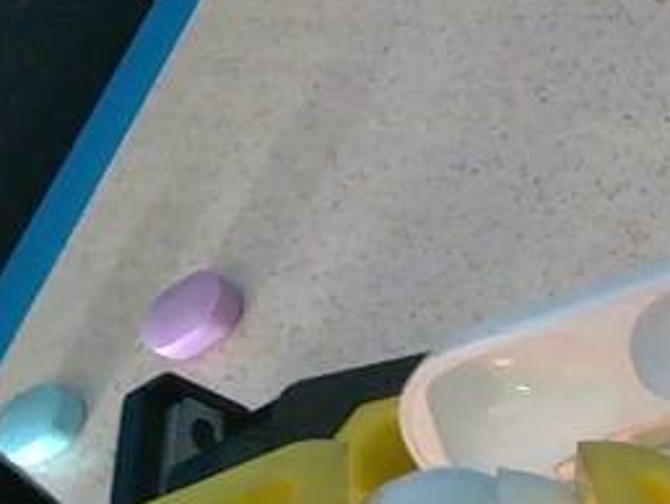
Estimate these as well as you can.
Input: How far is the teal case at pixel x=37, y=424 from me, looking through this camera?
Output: 649 mm.
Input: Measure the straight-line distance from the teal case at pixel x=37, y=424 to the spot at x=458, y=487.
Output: 596 mm.
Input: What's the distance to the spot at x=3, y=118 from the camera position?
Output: 797 mm.
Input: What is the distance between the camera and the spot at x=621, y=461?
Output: 85 mm.
